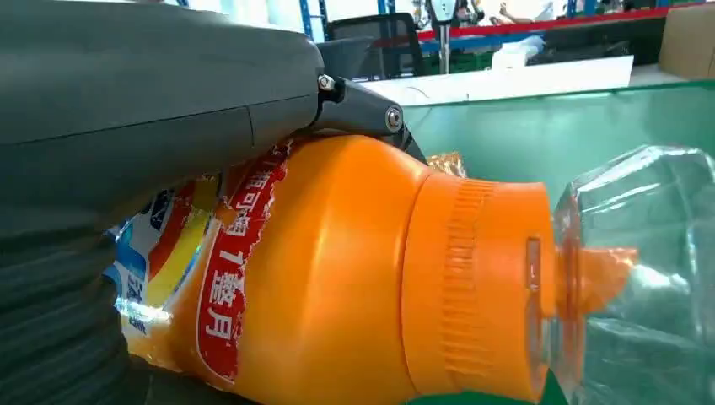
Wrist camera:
camera to pixel (637,140) longer than camera to pixel (575,62)? Answer yes or no. No
Distance of pixel (575,62) relative to pixel (637,140)? Roughly is fine. Tell me briefly. Looks like 13 in.
Find the distance between pixel (636,136) and the camera. Roughly is fine. Tell me briefly. About 16 in from the camera.
What's the range from the camera to pixel (678,120)? Roughly is fine. Tell me briefly. About 17 in.
Next, the distance between pixel (678,120) and pixel (636,136). Roughly is fine. Tell me briefly. It's about 3 in.
